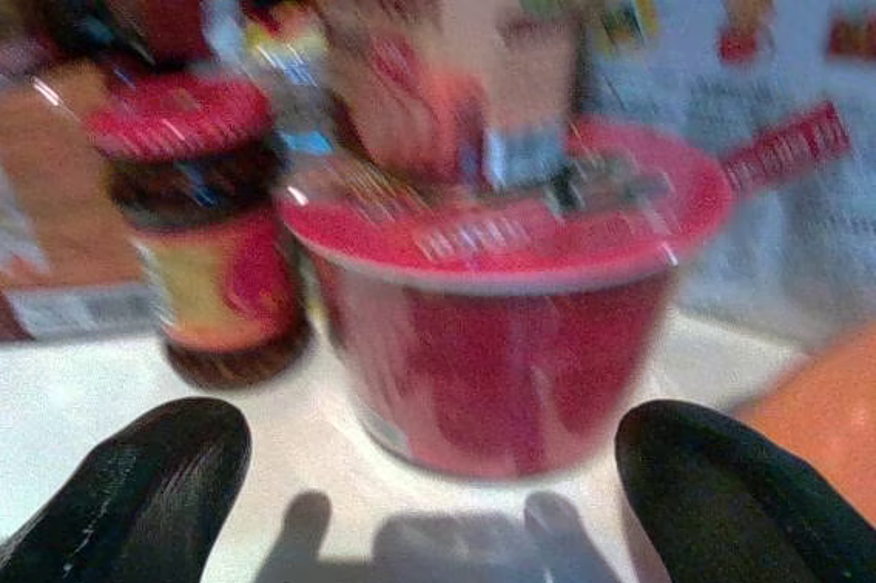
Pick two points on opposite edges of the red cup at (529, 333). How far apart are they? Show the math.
True size ~ 8.4 cm
Endpoints: (505, 200), (555, 469)
Size in the image = sqrt((555 - 505)**2 + (469 - 200)**2) = 274 px
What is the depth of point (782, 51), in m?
0.188
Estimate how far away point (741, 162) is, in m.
0.215
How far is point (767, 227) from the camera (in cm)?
22.1
